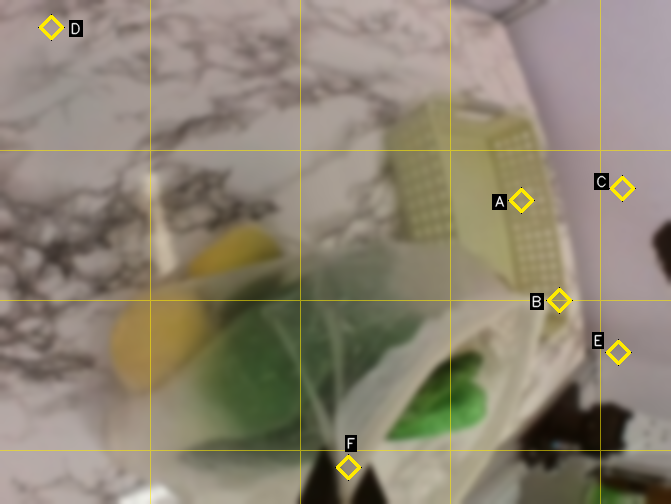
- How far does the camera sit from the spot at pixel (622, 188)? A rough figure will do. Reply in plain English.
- In this image, the depth of the spot at pixel (622, 188) is roughly 21 inches.
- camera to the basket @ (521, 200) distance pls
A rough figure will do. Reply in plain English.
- The basket @ (521, 200) sits 18 inches from the camera.
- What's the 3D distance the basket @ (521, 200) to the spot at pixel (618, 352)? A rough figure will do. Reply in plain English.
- The segment joining the basket @ (521, 200) and the spot at pixel (618, 352) has a length of 17 inches.
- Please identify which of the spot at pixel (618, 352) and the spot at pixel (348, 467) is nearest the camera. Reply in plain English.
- Between the spot at pixel (348, 467) and the spot at pixel (618, 352), the nearer to the camera turns out to be the spot at pixel (348, 467).
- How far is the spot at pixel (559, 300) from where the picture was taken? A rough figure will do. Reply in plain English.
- The spot at pixel (559, 300) appears at a camera distance of 17 inches.
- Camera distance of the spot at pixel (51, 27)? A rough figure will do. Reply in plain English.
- Along the camera's viewing axis, the spot at pixel (51, 27) is 9 inches out.
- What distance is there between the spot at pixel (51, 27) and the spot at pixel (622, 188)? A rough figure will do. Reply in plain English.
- The 3D distance between the spot at pixel (51, 27) and the spot at pixel (622, 188) comes to 33 inches.
